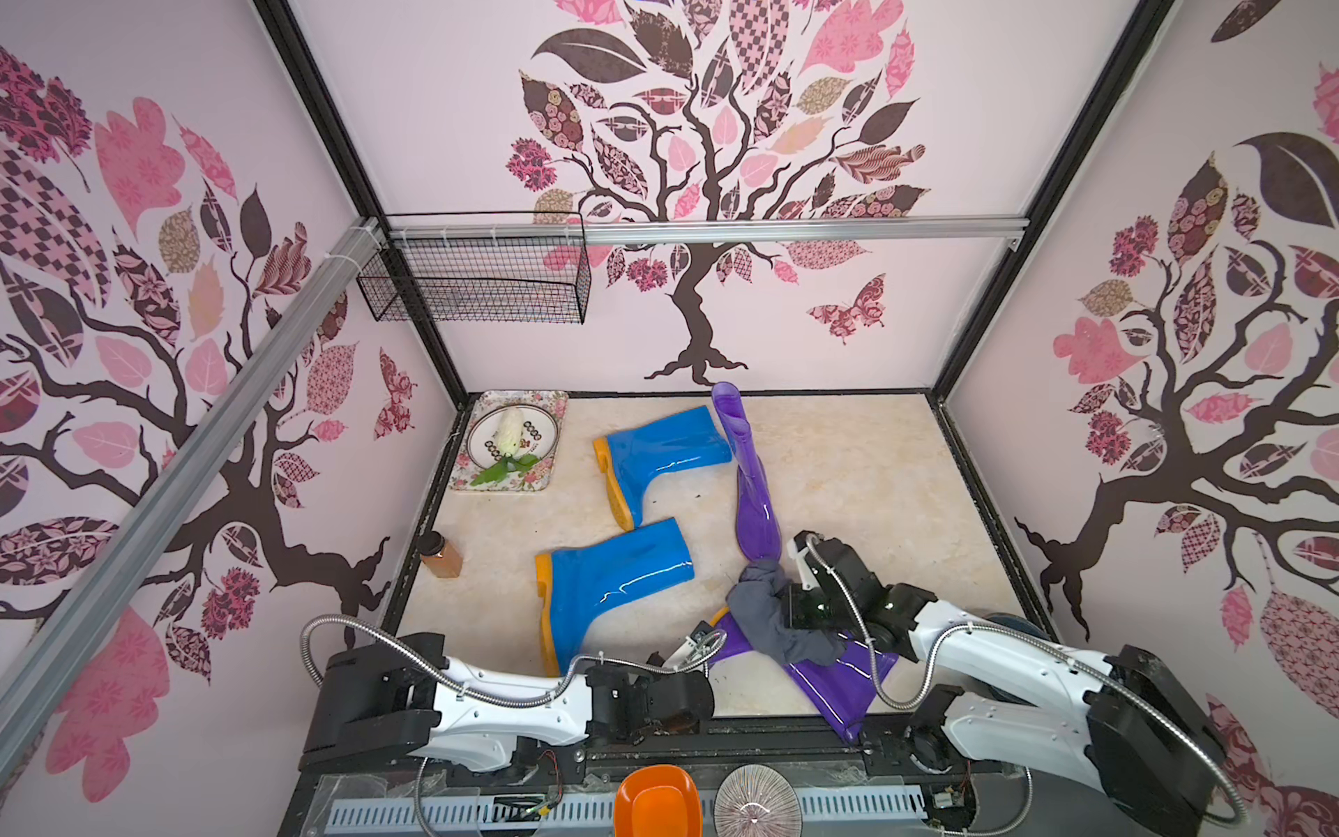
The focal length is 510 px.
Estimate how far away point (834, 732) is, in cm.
76.2
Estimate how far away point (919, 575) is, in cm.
93.6
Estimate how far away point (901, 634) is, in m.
0.607
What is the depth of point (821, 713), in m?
0.775
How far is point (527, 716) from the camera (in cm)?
49.6
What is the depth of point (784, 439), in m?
1.143
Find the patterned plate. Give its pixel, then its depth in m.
(539, 433), 1.143 m
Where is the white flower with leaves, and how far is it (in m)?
(510, 425), 1.108 m
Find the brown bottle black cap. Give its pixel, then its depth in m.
(442, 558), 0.876 m
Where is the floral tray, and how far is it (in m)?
(468, 470), 1.086 m
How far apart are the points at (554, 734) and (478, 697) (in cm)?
10.6
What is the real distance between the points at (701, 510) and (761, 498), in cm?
14.7
